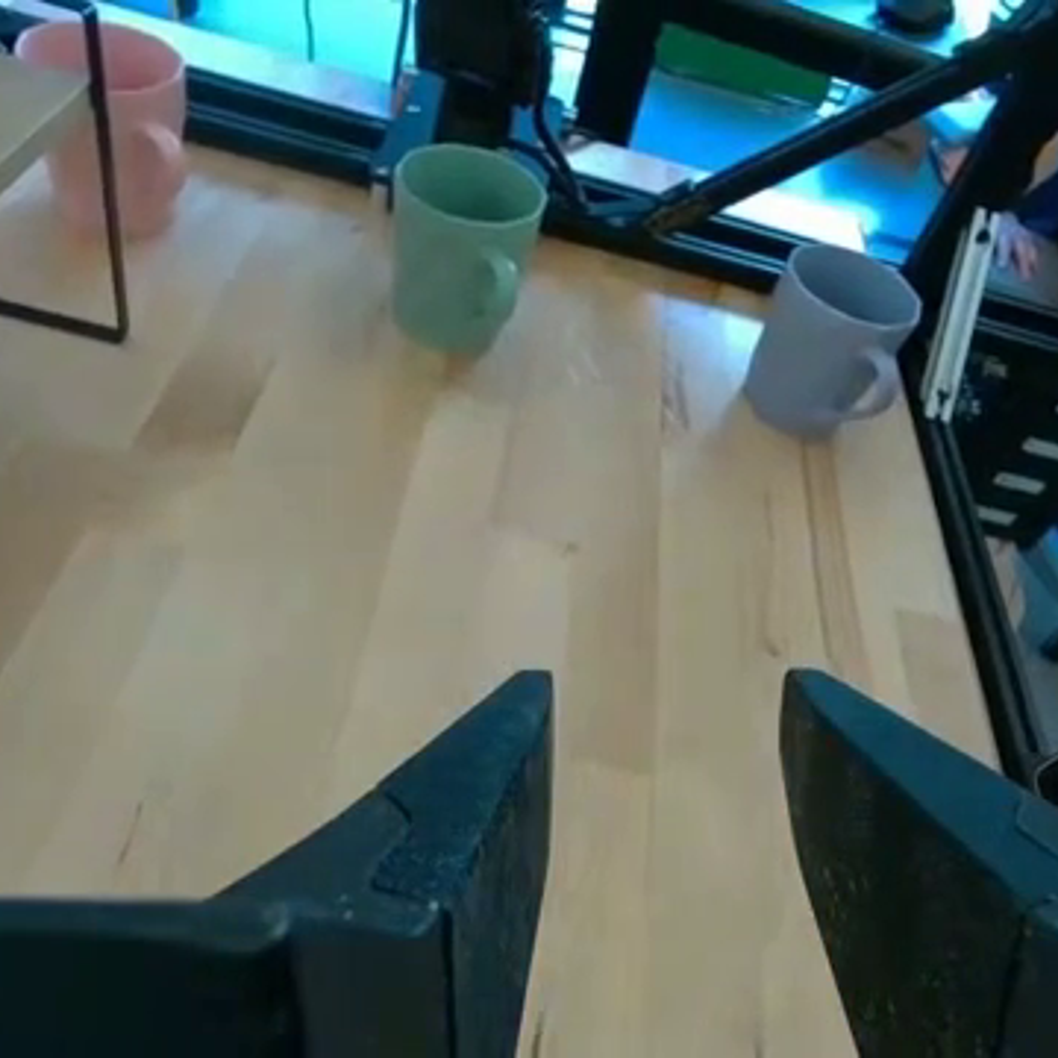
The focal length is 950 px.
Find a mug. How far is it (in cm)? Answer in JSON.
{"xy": [465, 195], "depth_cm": 58.8}
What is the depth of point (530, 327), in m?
0.642
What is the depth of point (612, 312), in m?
0.680
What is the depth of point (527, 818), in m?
0.083
